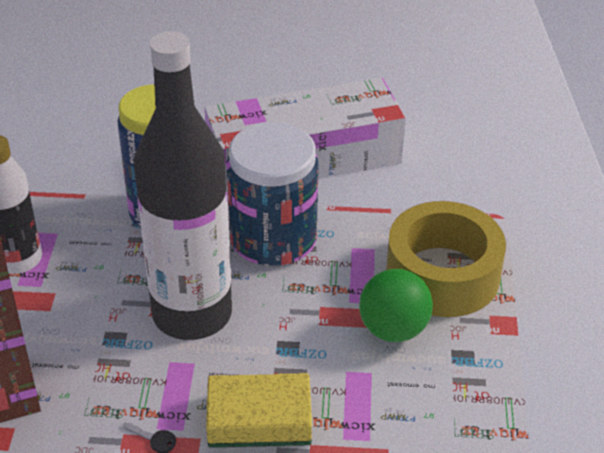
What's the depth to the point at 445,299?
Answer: 1071 mm
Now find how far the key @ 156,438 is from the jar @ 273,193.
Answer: 246 mm
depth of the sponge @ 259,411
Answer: 970 mm
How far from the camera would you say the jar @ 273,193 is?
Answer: 1064 mm
